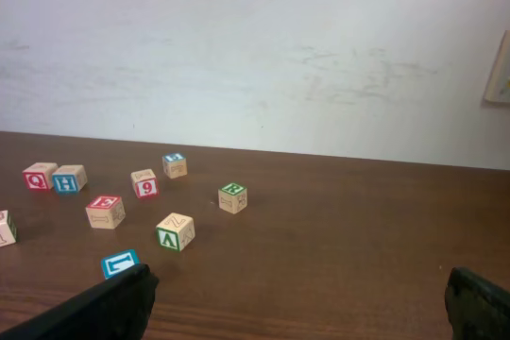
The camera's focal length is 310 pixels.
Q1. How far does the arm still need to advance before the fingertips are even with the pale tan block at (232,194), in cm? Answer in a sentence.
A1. In the gripper's forward direction, the gap from the tips to the pale tan block at (232,194) measures 30.1cm.

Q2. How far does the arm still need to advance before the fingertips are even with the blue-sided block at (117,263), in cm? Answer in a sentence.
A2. In the gripper's forward direction, the gap from the tips to the blue-sided block at (117,263) measures 16.0cm.

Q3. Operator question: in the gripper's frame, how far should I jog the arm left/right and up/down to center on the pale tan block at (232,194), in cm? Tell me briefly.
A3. The gripper should go 9.3cm left and 13.7cm down.

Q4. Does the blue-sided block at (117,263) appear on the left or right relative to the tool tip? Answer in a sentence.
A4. Relative to the gripper, the blue-sided block at (117,263) is on the left.

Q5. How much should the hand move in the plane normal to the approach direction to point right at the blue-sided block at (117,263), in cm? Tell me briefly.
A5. It's 17.8cm left and 13.6cm down in the gripper's frame.

